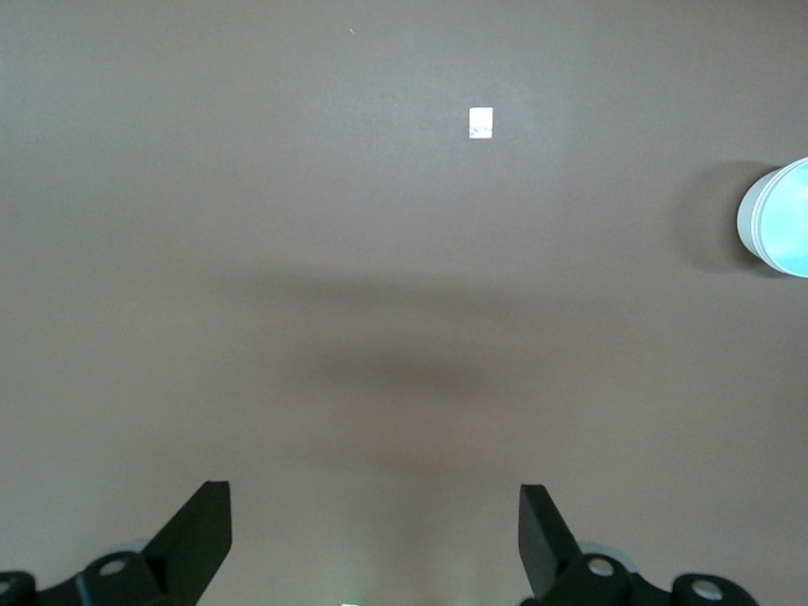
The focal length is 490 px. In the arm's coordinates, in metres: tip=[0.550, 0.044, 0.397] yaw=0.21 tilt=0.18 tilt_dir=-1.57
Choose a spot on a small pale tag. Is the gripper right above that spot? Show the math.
Small pale tag: at (480, 123)
Spot straight below the gripper: (412, 268)
Offset right in the image ≈ 0.074 m
Offset up in the image ≈ 0.154 m
Image right, in the arm's axes = (cos(yaw), sin(yaw)) = (cos(0.21), sin(0.21)) = (0.978, 0.208)
Image up, in the arm's axes = (-sin(yaw), cos(yaw)) = (-0.208, 0.978)
Move = offset right × image right + offset up × image up = 0.074 × (0.978, 0.208) + 0.154 × (-0.208, 0.978) = (0.040, 0.166) m
Target = tip + move = (0.550, 0.044) + (0.040, 0.166) = (0.590, 0.210) m
Distance to move = √(0.040² + 0.166²) = 0.171 m
Lined up (within 0.02 m)? 0.171 ≥ 0.02, so no
